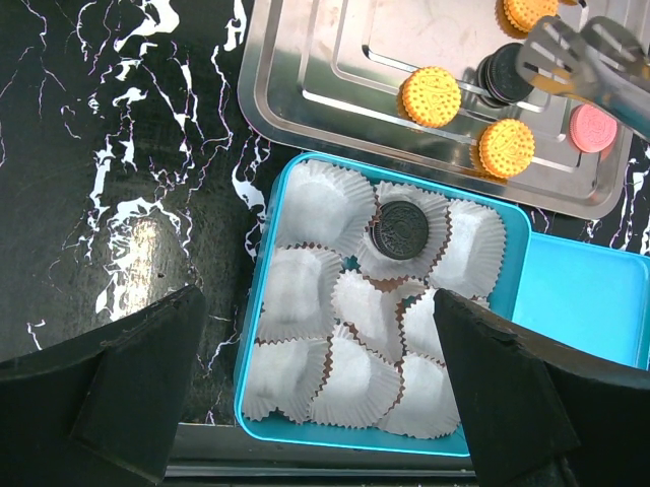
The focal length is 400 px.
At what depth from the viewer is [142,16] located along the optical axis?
27.0 cm

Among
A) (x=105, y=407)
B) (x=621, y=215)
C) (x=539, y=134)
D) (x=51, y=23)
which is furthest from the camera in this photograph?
(x=621, y=215)

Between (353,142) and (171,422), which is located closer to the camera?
(171,422)

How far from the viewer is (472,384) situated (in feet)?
0.376

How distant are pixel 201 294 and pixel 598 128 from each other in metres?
0.379

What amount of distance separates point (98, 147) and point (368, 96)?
0.654 ft

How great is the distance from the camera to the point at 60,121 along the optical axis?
0.261 metres

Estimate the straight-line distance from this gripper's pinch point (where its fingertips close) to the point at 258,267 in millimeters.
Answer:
122

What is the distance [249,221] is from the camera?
0.293 m

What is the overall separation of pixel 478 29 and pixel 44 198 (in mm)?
356

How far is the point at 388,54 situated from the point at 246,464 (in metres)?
0.342

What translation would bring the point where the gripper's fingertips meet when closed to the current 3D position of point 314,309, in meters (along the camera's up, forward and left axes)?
(-0.027, 0.143, 0.007)

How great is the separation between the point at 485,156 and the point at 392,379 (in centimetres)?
19.5

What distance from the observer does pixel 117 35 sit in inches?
10.52

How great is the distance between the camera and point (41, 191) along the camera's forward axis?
260mm

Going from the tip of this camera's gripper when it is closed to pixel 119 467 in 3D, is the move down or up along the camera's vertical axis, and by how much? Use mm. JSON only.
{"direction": "down", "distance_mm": 30}

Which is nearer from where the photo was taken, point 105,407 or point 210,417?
point 105,407

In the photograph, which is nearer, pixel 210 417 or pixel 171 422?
pixel 171 422

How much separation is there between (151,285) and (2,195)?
0.358ft

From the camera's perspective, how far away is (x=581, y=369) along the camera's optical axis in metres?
0.075

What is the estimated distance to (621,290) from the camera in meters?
0.375

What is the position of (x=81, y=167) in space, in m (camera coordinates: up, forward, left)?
(0.054, 0.265, 0.166)

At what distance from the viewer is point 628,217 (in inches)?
14.79

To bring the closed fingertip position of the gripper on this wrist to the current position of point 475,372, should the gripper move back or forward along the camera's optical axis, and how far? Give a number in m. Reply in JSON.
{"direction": "back", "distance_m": 0.037}

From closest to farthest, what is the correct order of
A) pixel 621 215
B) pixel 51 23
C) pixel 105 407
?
pixel 105 407 < pixel 51 23 < pixel 621 215

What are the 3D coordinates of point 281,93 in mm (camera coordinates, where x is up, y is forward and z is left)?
(114, 293, 33)

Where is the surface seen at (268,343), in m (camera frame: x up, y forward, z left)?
(-0.066, 0.271, 0.040)
